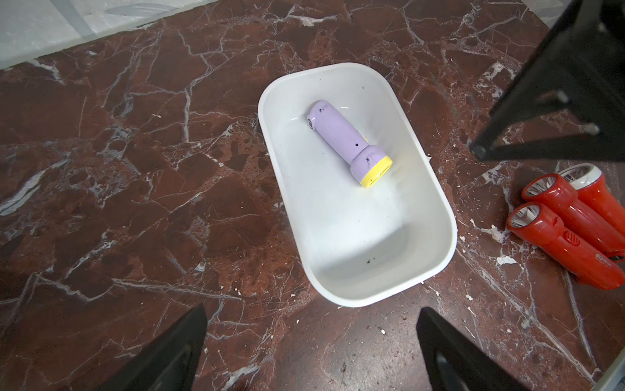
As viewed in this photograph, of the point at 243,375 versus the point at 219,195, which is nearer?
the point at 243,375

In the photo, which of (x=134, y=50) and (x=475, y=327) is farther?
(x=134, y=50)

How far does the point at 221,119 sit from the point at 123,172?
135 millimetres

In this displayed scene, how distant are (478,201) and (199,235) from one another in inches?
14.73

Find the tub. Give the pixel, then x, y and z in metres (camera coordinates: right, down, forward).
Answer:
[345,228], at (0.043, 0.041, 0.278)

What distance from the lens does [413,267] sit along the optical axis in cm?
23.2

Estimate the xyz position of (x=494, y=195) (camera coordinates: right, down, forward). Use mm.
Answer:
(264, 1, 316)

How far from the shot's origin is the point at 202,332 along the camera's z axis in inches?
3.71

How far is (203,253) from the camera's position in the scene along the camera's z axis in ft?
0.837

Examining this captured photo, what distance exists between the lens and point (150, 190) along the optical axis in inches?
10.64

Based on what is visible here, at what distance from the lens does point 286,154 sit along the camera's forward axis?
11.76 inches

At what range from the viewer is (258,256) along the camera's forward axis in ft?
0.854

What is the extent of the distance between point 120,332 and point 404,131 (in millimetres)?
369

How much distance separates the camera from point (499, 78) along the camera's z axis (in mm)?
382

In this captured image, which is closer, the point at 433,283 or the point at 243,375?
the point at 243,375

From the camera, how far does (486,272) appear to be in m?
0.281

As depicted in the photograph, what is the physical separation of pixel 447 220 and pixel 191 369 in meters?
0.239

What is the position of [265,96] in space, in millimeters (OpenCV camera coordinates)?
(-51, -103, 248)
